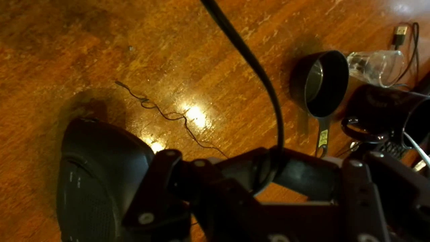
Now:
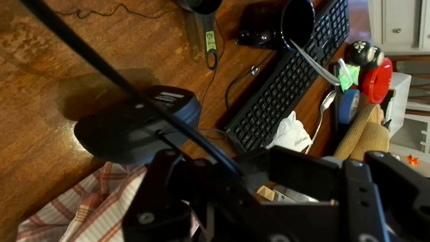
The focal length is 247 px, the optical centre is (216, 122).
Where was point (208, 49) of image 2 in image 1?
[320, 145]
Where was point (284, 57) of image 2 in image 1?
hidden
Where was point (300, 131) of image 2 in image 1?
hidden
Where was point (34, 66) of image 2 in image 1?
hidden
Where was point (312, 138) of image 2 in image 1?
hidden
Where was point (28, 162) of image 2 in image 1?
out of view
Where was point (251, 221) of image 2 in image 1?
on the gripper
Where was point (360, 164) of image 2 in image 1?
on the gripper
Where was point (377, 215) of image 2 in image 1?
on the gripper
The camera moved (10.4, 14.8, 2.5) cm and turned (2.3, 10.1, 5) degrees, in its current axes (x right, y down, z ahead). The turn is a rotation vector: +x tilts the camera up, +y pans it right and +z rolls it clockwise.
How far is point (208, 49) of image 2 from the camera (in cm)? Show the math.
Same point in image 1: (320, 145)
Lens distortion: small
With the camera's turn undone = (320, 145) rotated by (-2.3, -10.1, -5) degrees = (274, 147)
Shift in y = 147 - 49 = 98 px
Pixels from centre = 147 - 122 = 25 px
Depth = (focal length × move down - pixels from centre × move ahead) / shift = (247 × 14.8 - 25 × 2.5) / 98 = (3655.6 - 62.5) / 98 = 3593.1 / 98 = 36.7 cm
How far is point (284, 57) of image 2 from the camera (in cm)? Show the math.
Same point in image 1: hidden, so can't triangulate
Depth by eye ≈ 50.3 cm
